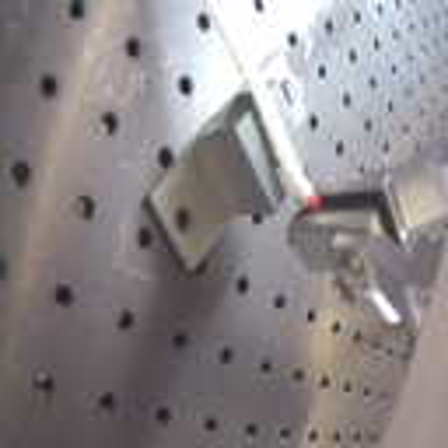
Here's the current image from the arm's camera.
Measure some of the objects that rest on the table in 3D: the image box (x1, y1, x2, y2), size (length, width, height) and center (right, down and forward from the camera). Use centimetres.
- gray metal bracket: [147, 94, 284, 270], [5.1, 2.9, 2.8], [0.1, -1.2, 13.8] cm

